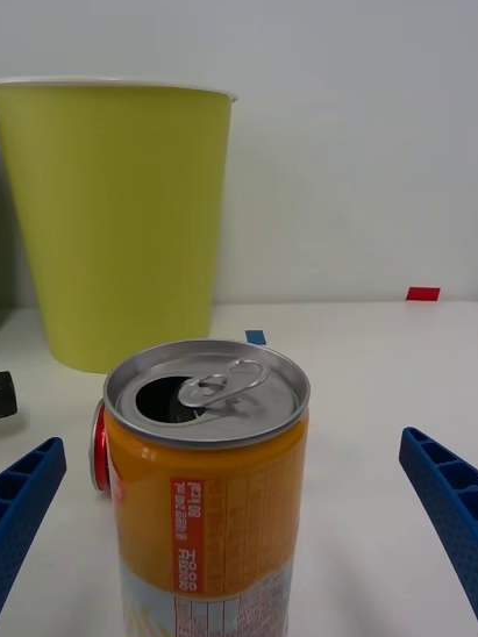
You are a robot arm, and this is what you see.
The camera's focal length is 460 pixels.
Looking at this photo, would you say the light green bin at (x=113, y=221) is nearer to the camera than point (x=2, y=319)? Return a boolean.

true

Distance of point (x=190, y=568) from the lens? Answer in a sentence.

The z-distance from the camera to point (x=190, y=568) is 107 millimeters.

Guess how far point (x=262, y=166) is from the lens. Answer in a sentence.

Point (x=262, y=166) has a depth from the camera of 517 millimeters.

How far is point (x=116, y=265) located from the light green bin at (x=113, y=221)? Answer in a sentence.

In the real scene, point (x=116, y=265) and the light green bin at (x=113, y=221) are separated by 35 millimeters, point to point.

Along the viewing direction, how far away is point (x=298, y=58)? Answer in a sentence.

In this image, the depth of point (x=298, y=58) is roughly 477 millimeters.

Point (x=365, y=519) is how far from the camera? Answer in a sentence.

Measured from the camera, point (x=365, y=519) is 252 millimeters away.

